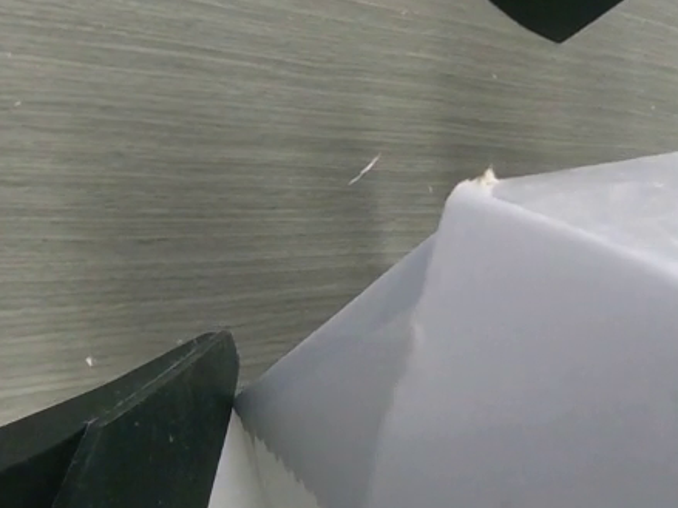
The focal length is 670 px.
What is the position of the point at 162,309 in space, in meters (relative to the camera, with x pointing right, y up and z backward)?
(-0.075, -0.024, -0.304)

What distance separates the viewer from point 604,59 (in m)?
0.450

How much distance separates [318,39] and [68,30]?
115 millimetres

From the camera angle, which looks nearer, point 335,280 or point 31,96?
point 31,96

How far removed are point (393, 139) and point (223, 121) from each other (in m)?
0.093

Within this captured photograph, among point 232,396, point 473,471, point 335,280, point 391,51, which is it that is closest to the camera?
point 473,471

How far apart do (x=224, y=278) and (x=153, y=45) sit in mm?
108

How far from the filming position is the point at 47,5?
0.962 ft

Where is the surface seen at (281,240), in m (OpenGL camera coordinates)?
(-0.026, 0.007, -0.331)

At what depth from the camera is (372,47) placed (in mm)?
364

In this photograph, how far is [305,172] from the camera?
1.114 feet

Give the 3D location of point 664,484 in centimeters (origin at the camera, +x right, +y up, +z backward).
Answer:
(3.2, -2.3, -6.2)

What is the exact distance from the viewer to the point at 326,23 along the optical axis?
13.84 inches

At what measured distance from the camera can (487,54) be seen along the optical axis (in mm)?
400

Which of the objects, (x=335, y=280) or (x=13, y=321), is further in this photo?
(x=335, y=280)

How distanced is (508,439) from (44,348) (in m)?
0.245

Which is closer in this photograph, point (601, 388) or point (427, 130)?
point (601, 388)

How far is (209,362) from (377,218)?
0.228m

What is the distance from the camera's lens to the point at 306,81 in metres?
0.343

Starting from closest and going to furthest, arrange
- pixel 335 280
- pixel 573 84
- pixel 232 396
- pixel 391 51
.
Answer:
pixel 232 396
pixel 335 280
pixel 391 51
pixel 573 84

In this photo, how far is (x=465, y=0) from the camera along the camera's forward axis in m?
0.396

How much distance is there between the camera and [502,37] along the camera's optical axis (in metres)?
0.407

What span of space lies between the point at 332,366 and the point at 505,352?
1.76 inches
